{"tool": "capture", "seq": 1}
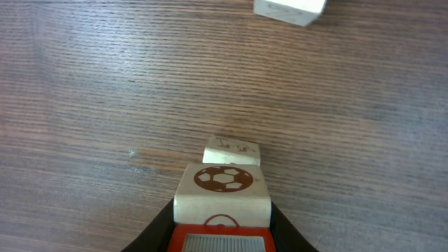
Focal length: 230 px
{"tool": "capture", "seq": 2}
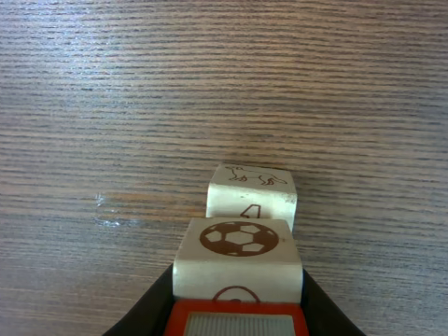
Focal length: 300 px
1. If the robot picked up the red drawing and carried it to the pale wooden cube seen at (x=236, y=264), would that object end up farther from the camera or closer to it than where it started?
Closer
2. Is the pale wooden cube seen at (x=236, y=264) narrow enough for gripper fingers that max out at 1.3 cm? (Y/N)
N
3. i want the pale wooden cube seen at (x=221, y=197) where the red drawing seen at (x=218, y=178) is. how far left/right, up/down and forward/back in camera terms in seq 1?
Left 0.1 cm, up 0.3 cm, forward 1.3 cm
